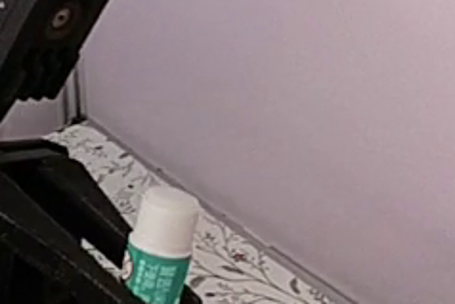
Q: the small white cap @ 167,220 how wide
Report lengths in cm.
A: 1.6 centimetres
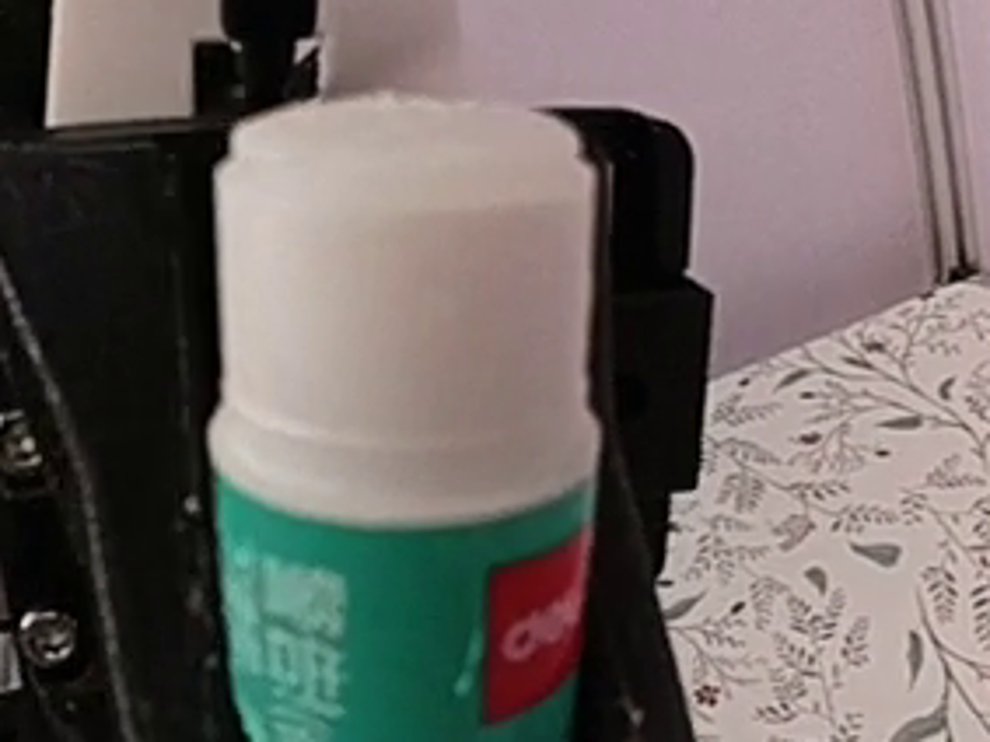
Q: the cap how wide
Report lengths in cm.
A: 1.7 centimetres
